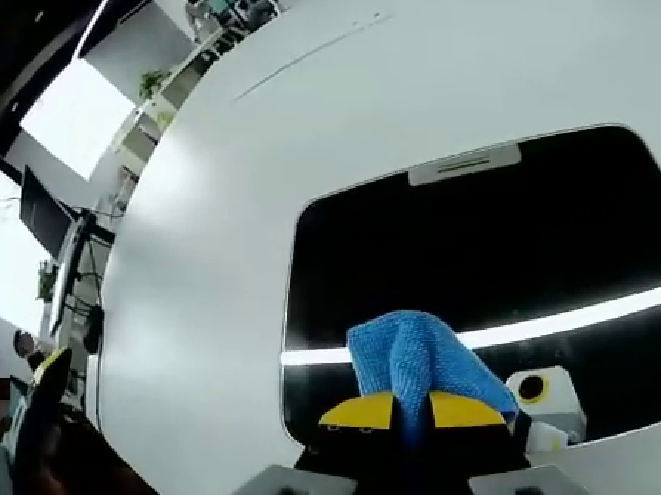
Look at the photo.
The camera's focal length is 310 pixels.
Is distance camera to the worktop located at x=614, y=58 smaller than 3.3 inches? No.
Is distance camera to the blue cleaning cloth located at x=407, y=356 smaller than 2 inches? No.
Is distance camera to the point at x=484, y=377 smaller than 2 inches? No.
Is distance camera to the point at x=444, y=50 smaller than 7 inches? No.
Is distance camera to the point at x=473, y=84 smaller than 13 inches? Yes.
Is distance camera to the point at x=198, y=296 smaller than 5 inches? No.
